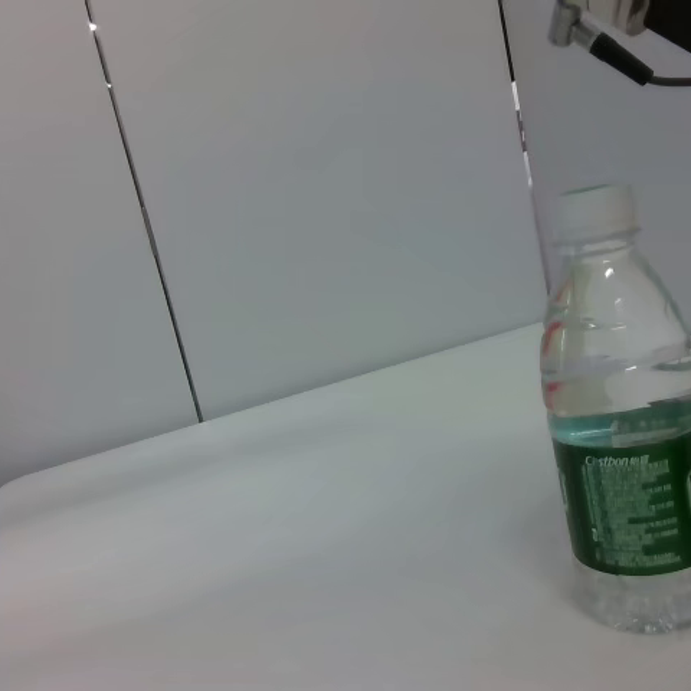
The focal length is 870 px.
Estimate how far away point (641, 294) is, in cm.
33.1
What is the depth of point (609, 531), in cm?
34.1
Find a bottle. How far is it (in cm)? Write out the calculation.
Location: (619, 375)
Edge pixels: (588, 188), (662, 631)
Apparent size = √((662 - 588)² + (631 - 188)²) = 449 px
Actual size ≈ 17.6 cm
Distance from the camera = focal length × actual size / apparent size = 870 × 17.6 / 449 = 34.1 cm
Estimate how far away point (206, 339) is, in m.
0.843
